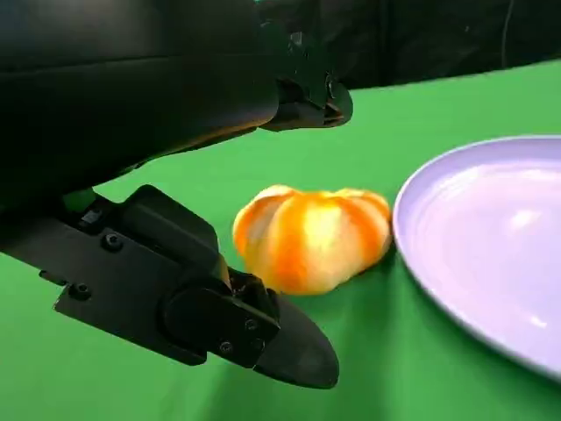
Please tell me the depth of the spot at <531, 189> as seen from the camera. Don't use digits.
twenty-three centimetres
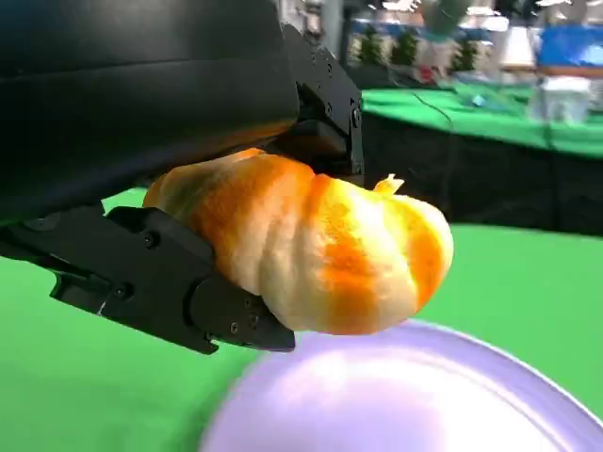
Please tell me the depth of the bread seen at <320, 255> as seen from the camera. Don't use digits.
ten centimetres
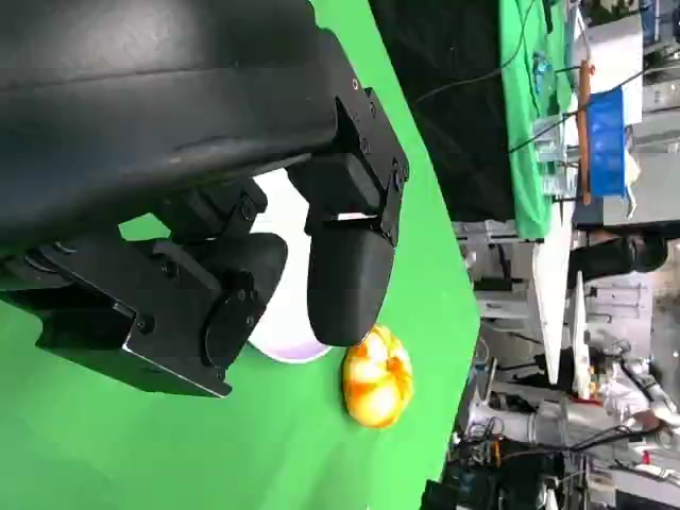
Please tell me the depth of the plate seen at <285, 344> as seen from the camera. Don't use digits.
thirty-four centimetres
